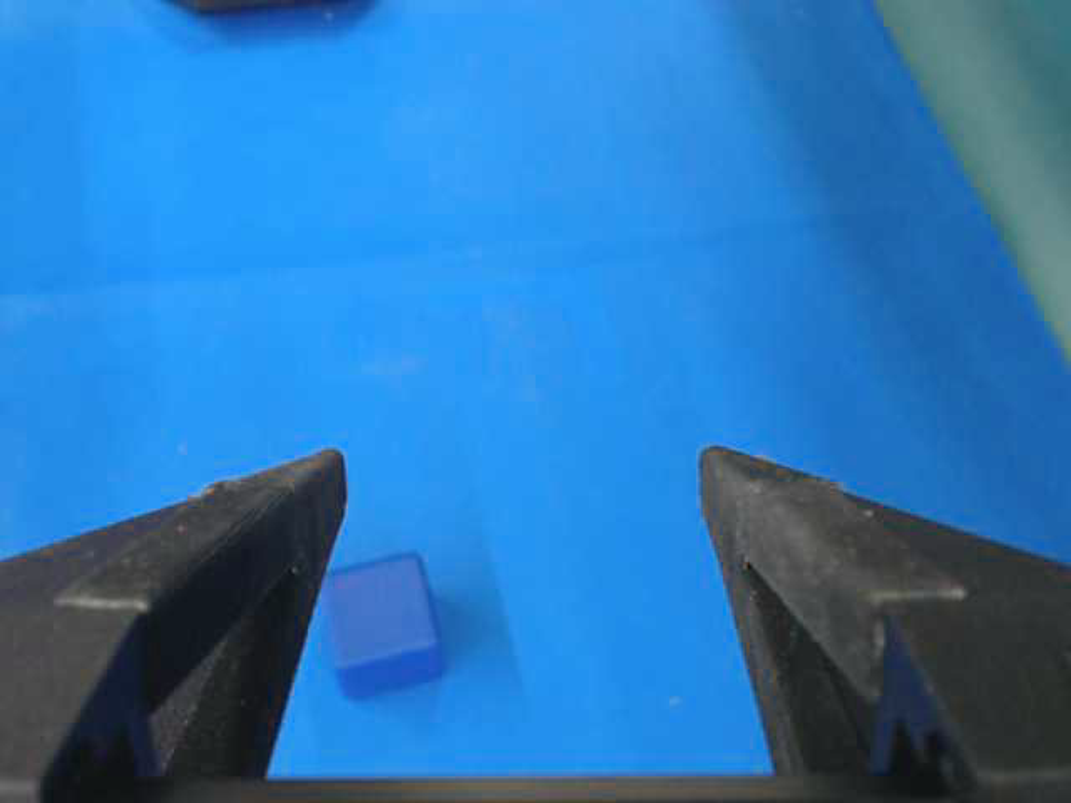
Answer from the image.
**Question:** Does the width of the blue block exceed 2 inches?
**Answer:** No.

